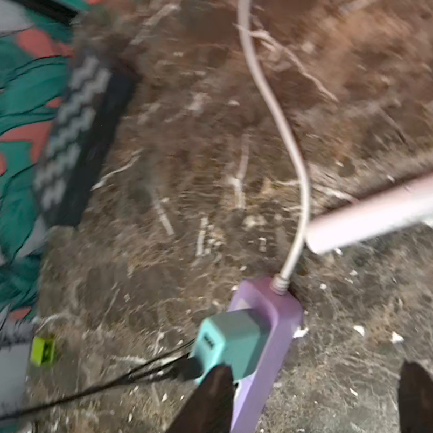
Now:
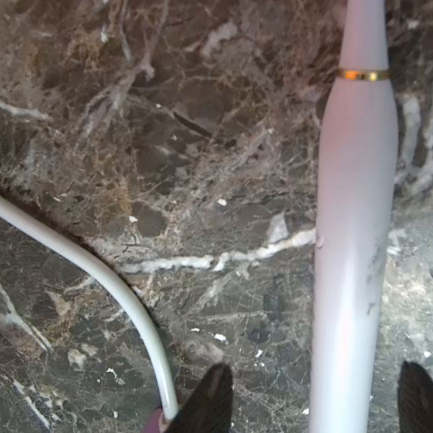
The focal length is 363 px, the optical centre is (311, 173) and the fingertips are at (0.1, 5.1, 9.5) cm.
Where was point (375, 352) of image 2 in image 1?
[420, 307]
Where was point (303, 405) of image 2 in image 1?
[357, 322]
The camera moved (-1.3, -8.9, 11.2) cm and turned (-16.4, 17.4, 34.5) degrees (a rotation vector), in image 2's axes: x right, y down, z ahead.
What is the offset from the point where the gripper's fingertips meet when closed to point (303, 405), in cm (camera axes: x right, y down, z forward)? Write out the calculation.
Match in image 1: (357, 322)
Lens distortion: small
With the camera's turn undone = (357, 322) rotated by (16.4, -17.4, -34.5) degrees = (294, 198)
Shift in y = 198 - 405 = -207 px
Pixels from centre = 198 - 173 = 25 px
Depth = (focal length × move down - pixels from centre × move ahead) / shift = (363 × (-8.9) - 25 × 11.2) / (-207) = (-3230.7 - 280) / (-207) = -3510.7 / (-207) = 17.0 cm
Right of the camera ≈ -0.4 cm
Down from the camera ≈ 10.1 cm
Offset = (right, down, depth) - fingertips = (-0.4, 10.1, 17.0) - (0.1, 5.1, 9.5) = (-0.5, 5.0, 7.5) cm
Between the fingers? no
